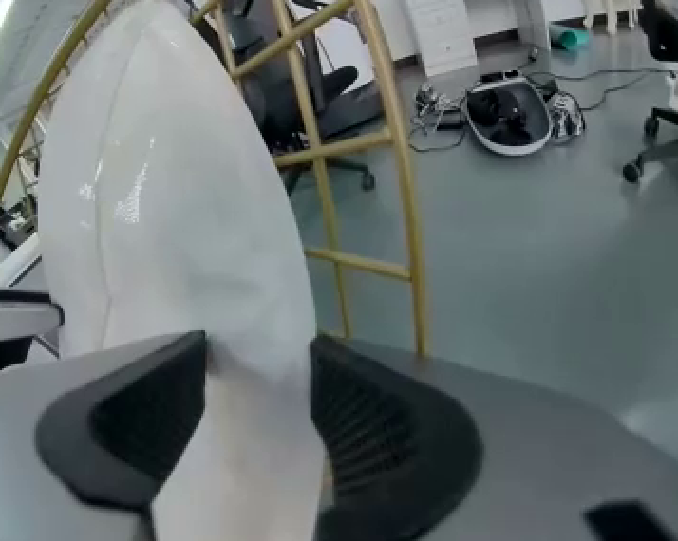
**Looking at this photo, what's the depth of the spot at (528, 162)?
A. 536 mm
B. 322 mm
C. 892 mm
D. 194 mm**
C. 892 mm

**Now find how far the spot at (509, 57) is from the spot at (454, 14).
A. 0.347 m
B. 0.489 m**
B. 0.489 m

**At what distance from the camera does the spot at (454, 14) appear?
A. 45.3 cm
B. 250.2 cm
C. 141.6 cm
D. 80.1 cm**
C. 141.6 cm

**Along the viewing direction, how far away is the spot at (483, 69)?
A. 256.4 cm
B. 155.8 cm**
B. 155.8 cm

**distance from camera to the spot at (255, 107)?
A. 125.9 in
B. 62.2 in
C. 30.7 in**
C. 30.7 in

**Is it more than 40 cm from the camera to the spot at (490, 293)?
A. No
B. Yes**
B. Yes

